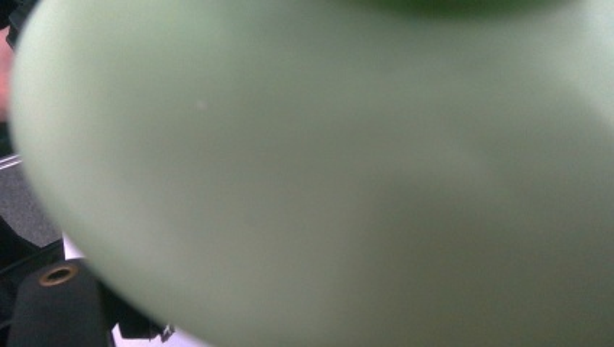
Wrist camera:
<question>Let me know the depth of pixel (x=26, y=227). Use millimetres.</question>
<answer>approximately 977 mm</answer>
